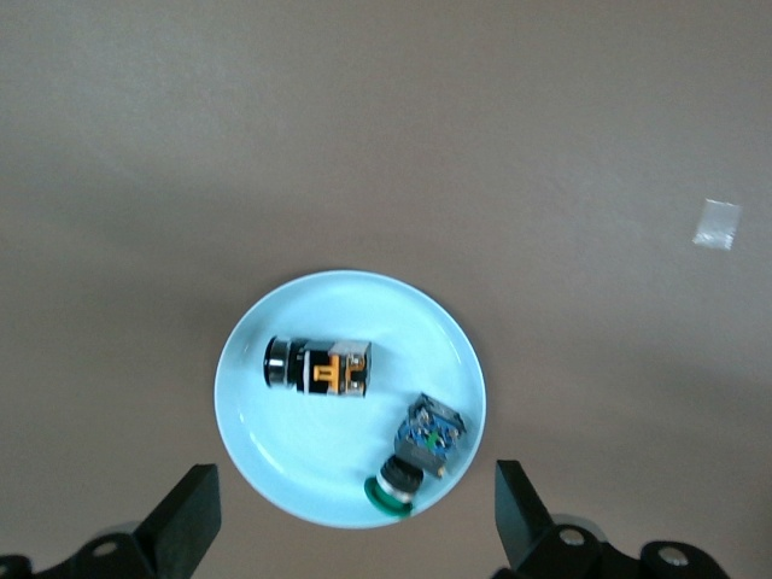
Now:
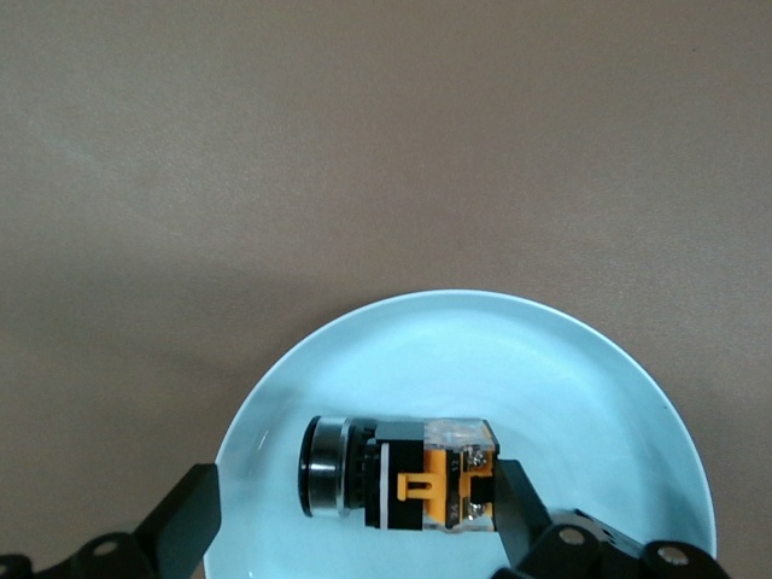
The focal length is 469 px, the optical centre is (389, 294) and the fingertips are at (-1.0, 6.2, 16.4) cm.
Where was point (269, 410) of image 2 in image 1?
[250, 331]
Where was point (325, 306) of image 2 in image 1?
[282, 273]
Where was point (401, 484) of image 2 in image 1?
[315, 371]
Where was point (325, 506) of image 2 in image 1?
[277, 381]
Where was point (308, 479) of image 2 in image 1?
[268, 368]
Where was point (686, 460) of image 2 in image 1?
[475, 367]
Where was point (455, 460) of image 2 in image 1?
[343, 361]
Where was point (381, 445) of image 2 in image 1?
[305, 352]
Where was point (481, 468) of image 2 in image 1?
[358, 366]
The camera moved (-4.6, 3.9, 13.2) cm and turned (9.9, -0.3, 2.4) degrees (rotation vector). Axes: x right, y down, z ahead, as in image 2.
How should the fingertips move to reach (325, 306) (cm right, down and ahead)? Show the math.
In image 1: (282, 273)
Lens distortion: small
With the camera's turn undone = (282, 273) rotated by (-9.9, 0.3, -2.4) degrees = (285, 359)
Disparity in y = 359 - 306 = 53 px
Pixels from centre = 359 - 294 = 65 px
Depth = (focal length · move down - pixels from centre · move ahead) / disparity = (469 · 3.9 - 65 · 13.2) / 53 = (1829.1 - 858) / 53 = 971.1 / 53 = 18.3 cm
Right of the camera = (x - centre x) · depth / focal length = (325 - 389) · 18.3 / 469 = -2.5 cm
Down from the camera = (y - centre y) · depth / focal length = (306 - 294) · 18.3 / 469 = 0.5 cm
Offset = (right, down, depth) - fingertips = (-2.5, 0.5, 18.3) - (-1.0, 6.2, 16.4) = (-1.5, -5.7, 1.9) cm
Between the fingers? no
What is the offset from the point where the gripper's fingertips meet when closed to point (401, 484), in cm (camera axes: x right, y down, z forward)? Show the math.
In image 1: (315, 371)
Lens distortion: small
With the camera's turn undone = (315, 371) rotated by (-9.9, 0.3, -2.4) degrees = (319, 461)
Disparity in x = 319 - 401 = -82 px
Pixels from centre = 319 - 389 = -70 px
Depth = (focal length · move right - pixels from centre · move ahead) / disparity = (469 · (-4.6) - (-70) · 13.2) / (-82) = (-2157.4 - (-924)) / (-82) = -1233.4 / (-82) = 15.0 cm
Right of the camera = (x - centre x) · depth / focal length = (401 - 389) · 15.0 / 469 = 0.4 cm
Down from the camera = (y - centre y) · depth / focal length = (484 - 294) · 15.0 / 469 = 6.1 cm
Offset = (right, down, depth) - fingertips = (0.4, 6.1, 15.0) - (-1.0, 6.2, 16.4) = (1.4, -0.1, -1.4) cm
Between the fingers? yes
